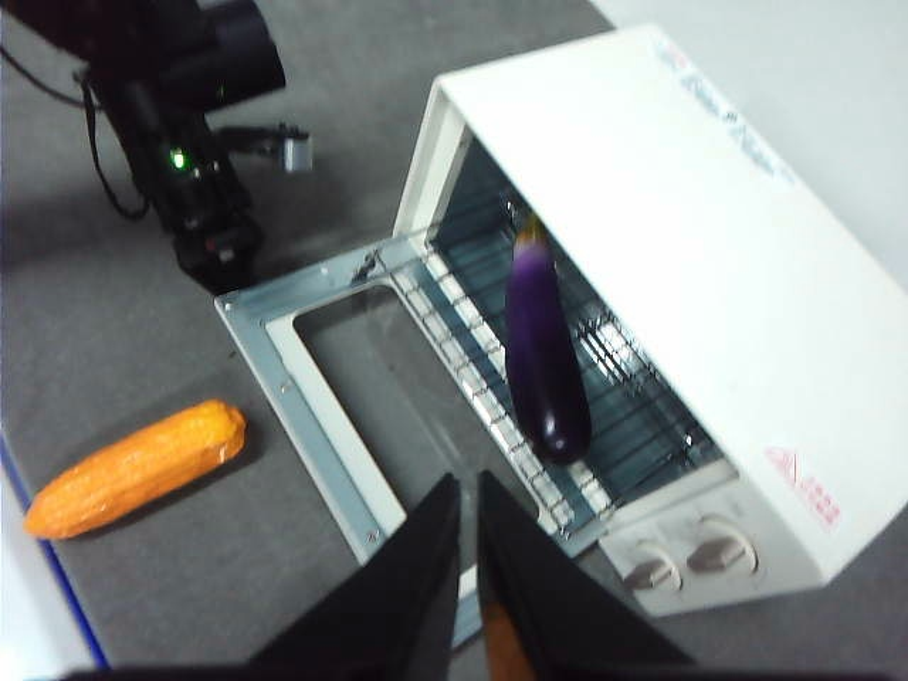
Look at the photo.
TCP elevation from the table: 35.5 cm
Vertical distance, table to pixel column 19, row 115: 0.0 cm
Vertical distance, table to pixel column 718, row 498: 17.5 cm
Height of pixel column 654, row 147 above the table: 20.3 cm
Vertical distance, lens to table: 47.3 cm
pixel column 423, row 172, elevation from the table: 12.5 cm
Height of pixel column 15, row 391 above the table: 0.0 cm
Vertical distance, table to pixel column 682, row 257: 20.4 cm
